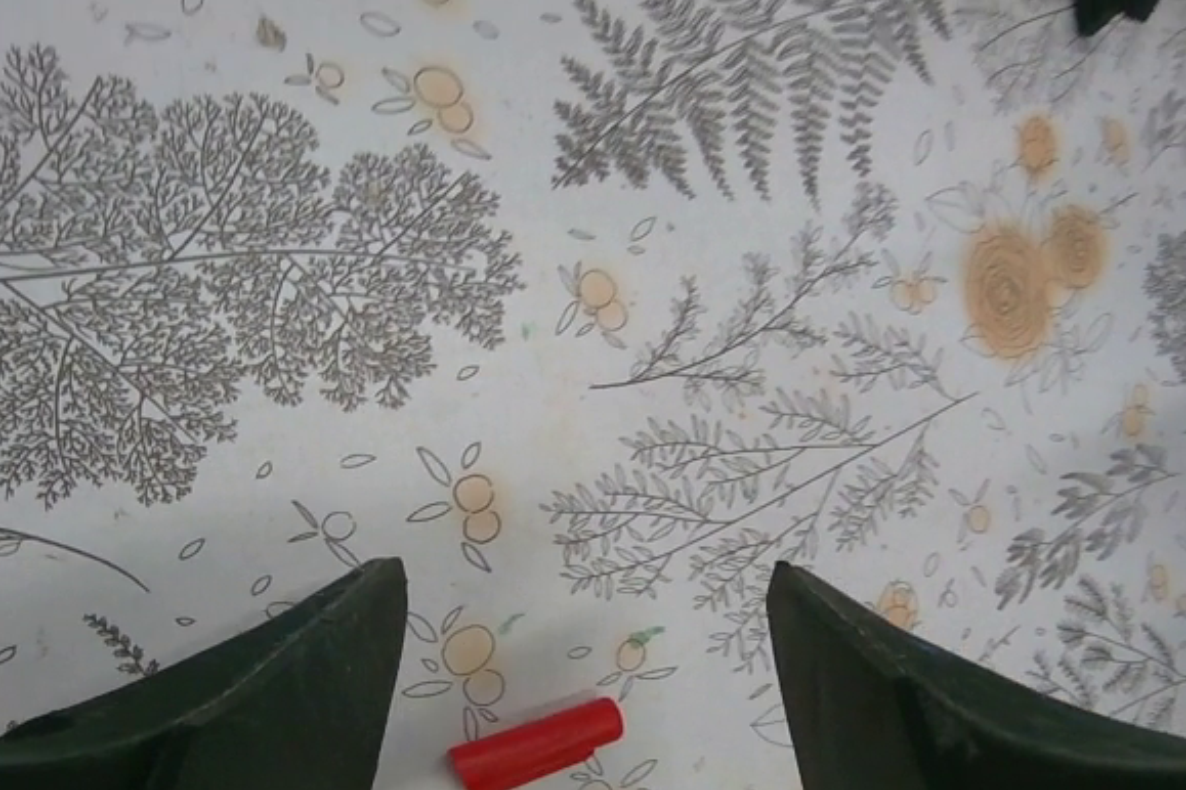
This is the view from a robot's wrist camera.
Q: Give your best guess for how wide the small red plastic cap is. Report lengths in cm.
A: 1.3 cm
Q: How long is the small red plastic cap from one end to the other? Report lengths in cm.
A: 4.2 cm
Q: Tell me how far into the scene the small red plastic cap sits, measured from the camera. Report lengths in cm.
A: 18.6 cm
